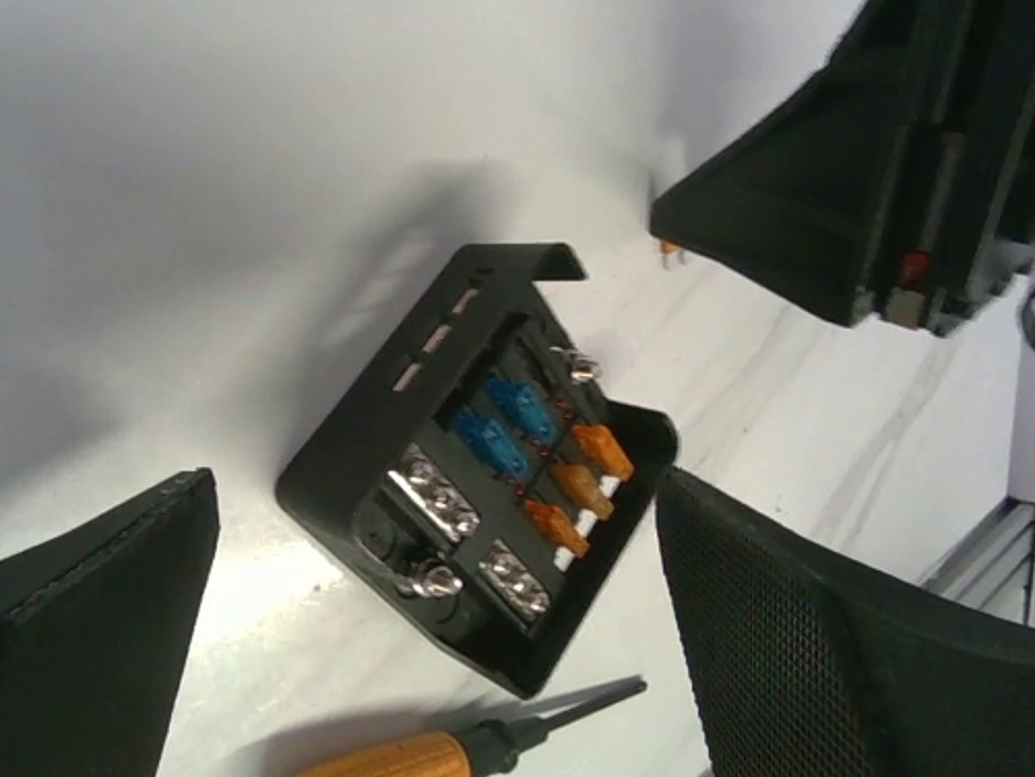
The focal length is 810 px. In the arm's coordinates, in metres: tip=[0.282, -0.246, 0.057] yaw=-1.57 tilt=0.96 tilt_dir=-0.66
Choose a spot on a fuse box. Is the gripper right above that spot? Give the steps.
Fuse box: pixel (474, 478)
Going straight down, the gripper lands at: (272, 435)
Gap right in the picture ≈ 0.039 m
Gap up in the picture ≈ -0.012 m
Picture right, in the arm's axes = (cos(yaw), sin(yaw)) = (cos(-1.57), sin(-1.57)) = (0.001, -1.000)
Picture up, in the arm's axes = (-sin(yaw), cos(yaw)) = (1.000, 0.001)
Move = gap right * picture right + gap up * picture up = 0.039 * (0.001, -1.000) + (-0.012) * (1.000, 0.001) = (-0.012, -0.039) m
Target = tip + move = (0.282, -0.246) + (-0.012, -0.039) = (0.270, -0.285) m
Distance to move = sqrt((-0.012)^2 + (-0.039)^2) = 0.041 m
Lined up (within 0.02 m)? 0.041 >= 0.02, so no
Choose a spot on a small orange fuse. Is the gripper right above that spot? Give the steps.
Small orange fuse: pixel (598, 443)
Going straight down, the gripper lands at: (272, 435)
Gap right in the picture ≈ 0.077 m
Gap up in the picture ≈ -0.009 m
Picture right, in the arm's axes = (cos(yaw), sin(yaw)) = (cos(-1.57), sin(-1.57)) = (0.001, -1.000)
Picture up, in the arm's axes = (-sin(yaw), cos(yaw)) = (1.000, 0.001)
Move = gap right * picture right + gap up * picture up = 0.077 * (0.001, -1.000) + (-0.009) * (1.000, 0.001) = (-0.009, -0.077) m
Target = tip + move = (0.282, -0.246) + (-0.009, -0.077) = (0.273, -0.323) m
Distance to move = sqrt((-0.009)^2 + (-0.077)^2) = 0.078 m
Lined up (within 0.02 m)? 0.078 >= 0.02, so no
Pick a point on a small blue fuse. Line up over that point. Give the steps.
Small blue fuse: pixel (515, 399)
Going straight down, the gripper lands at: (272, 435)
Gap right in the picture ≈ 0.048 m
Gap up in the picture ≈ 0.007 m
Picture right, in the arm's axes = (cos(yaw), sin(yaw)) = (cos(-1.57), sin(-1.57)) = (0.001, -1.000)
Picture up, in the arm's axes = (-sin(yaw), cos(yaw)) = (1.000, 0.001)
Move = gap right * picture right + gap up * picture up = 0.048 * (0.001, -1.000) + 0.007 * (1.000, 0.001) = (0.007, -0.048) m
Target = tip + move = (0.282, -0.246) + (0.007, -0.048) = (0.289, -0.294) m
Distance to move = sqrt(0.007^2 + (-0.048)^2) = 0.049 m
Already lined up (within 0.02 m)? 0.049 >= 0.02, so no
